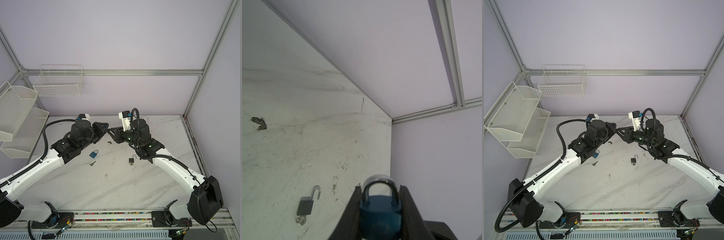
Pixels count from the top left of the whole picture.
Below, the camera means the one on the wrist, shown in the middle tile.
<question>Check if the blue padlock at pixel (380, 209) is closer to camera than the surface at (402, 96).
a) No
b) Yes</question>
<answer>b</answer>
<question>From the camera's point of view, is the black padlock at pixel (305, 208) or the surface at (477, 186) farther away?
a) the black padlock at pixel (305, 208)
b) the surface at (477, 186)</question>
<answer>b</answer>
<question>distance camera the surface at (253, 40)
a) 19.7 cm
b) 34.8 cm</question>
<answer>b</answer>
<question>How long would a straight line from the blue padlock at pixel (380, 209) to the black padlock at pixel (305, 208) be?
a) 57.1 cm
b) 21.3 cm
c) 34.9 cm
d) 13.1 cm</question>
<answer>c</answer>
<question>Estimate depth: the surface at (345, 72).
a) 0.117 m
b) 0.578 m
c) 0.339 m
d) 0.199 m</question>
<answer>b</answer>
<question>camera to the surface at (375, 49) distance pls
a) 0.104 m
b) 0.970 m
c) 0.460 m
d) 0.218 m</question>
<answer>c</answer>
